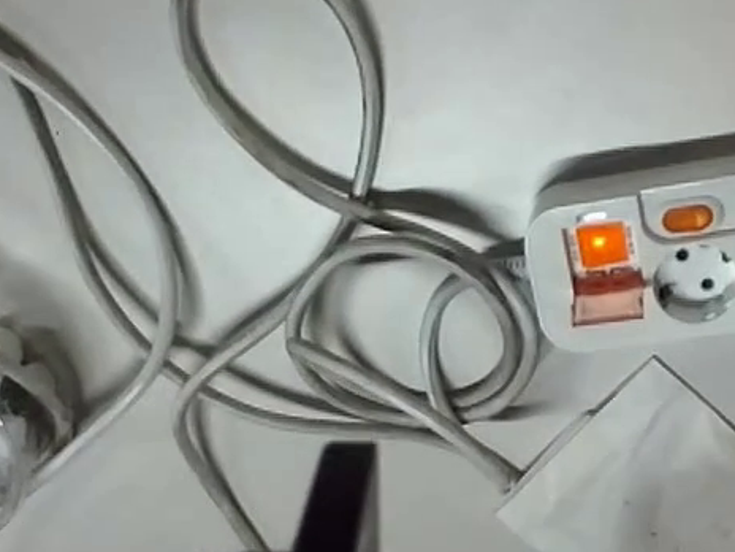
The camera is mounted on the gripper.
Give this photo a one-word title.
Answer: Tangle
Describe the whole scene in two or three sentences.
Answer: A long grey cable lies in loops across a pale surface, with a white power strip on the right that has a glowing orange square switch. A white, paper-like square sits at the lower right, and something shiny and clear is partly visible at the left edge. A blurry dark bar pokes in from the bottom.
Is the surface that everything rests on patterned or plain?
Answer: It is plain and pale, with no clear pattern.
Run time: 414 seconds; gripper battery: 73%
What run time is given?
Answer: 414 seconds
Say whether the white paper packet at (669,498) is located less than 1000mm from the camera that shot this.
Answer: Yes
